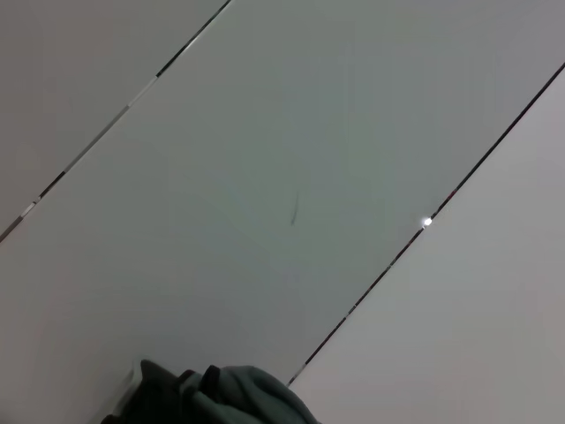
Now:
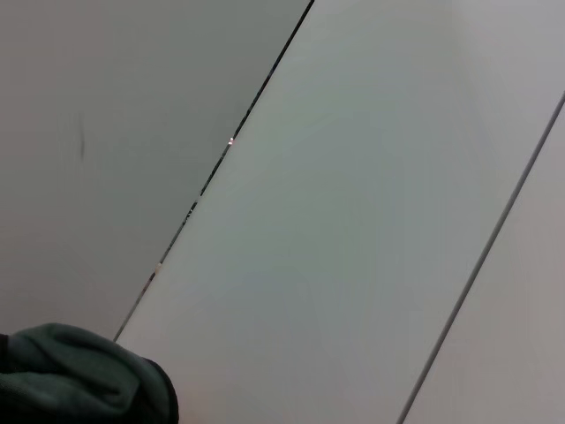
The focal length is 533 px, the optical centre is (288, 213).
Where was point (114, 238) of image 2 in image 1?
[300, 301]
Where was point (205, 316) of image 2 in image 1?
[373, 395]
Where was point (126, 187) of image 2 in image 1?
[320, 257]
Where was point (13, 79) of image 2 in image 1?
[255, 152]
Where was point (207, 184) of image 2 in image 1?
[389, 267]
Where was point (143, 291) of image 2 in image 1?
[313, 355]
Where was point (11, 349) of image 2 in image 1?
[220, 381]
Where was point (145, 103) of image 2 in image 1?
[352, 186]
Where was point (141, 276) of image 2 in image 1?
[315, 340]
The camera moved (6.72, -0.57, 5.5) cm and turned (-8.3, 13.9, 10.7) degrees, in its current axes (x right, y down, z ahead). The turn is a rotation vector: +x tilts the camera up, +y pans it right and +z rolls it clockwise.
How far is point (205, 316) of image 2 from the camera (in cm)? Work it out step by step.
In image 1: (373, 395)
Lens distortion: small
Corrected for the turn = (373, 395) rotated by (8.3, -13.9, -10.7) degrees = (266, 304)
Shift in x = 266 - 205 = 61 px
Pixels from centre = 266 - 288 = -22 px
Depth = (focal length × move right - pixels from centre × move ahead) / shift = (533 × 6.72 - (-22) × 5.5) / 61 = (3581.76 - (-121)) / 61 = 3702.76 / 61 = 60.7 cm
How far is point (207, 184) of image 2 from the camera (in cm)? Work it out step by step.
In image 1: (389, 267)
Lens distortion: small
Corrected for the turn = (389, 267) rotated by (8.3, -13.9, -10.7) degrees = (260, 182)
Shift in x = 260 - 207 = 53 px
Pixels from centre = 260 - 288 = -28 px
Depth = (focal length × move right - pixels from centre × move ahead) / shift = (533 × 6.72 - (-28) × 5.5) / 53 = (3581.76 - (-154)) / 53 = 3735.76 / 53 = 70.5 cm
